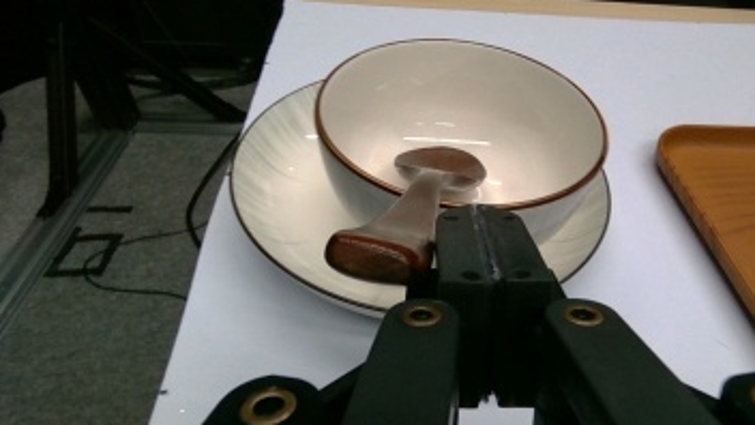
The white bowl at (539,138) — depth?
21.7 cm
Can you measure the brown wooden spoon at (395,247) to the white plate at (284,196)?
13.9 cm
